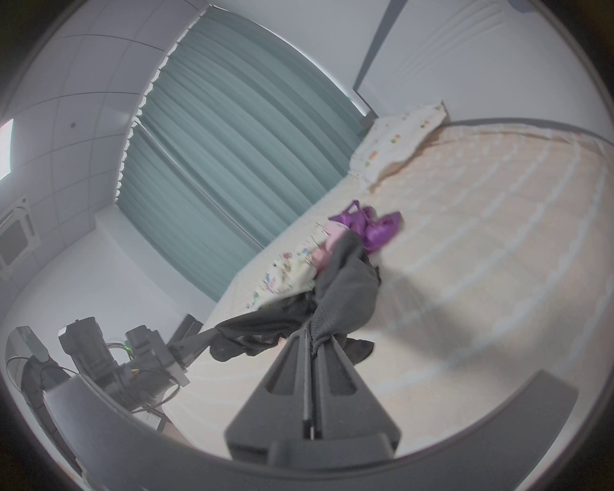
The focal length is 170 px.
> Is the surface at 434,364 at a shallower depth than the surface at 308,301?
yes
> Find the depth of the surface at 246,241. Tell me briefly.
The surface at 246,241 sits about 195.2 centimetres away.
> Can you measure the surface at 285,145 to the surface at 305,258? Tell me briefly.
Around 137.4 centimetres.
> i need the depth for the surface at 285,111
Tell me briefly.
Depth: 121.8 centimetres.
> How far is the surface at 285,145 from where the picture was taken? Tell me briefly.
I'd say 138.0 centimetres.
